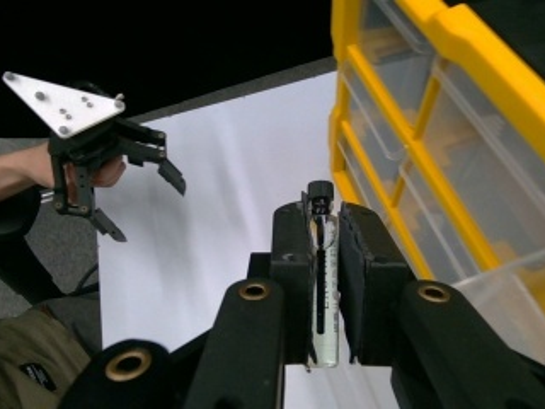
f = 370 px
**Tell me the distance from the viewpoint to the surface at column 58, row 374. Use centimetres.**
49.8

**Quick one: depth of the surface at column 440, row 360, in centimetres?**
5.2

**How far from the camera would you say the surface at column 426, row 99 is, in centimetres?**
23.2

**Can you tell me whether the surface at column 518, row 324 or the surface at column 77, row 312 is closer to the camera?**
surface at column 518, row 324

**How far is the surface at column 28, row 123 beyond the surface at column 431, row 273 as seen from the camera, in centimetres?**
83.3

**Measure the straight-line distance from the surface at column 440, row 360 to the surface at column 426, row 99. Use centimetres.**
21.4

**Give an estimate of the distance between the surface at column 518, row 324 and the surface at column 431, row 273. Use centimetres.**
17.6

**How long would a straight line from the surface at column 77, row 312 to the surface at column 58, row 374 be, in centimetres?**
8.6

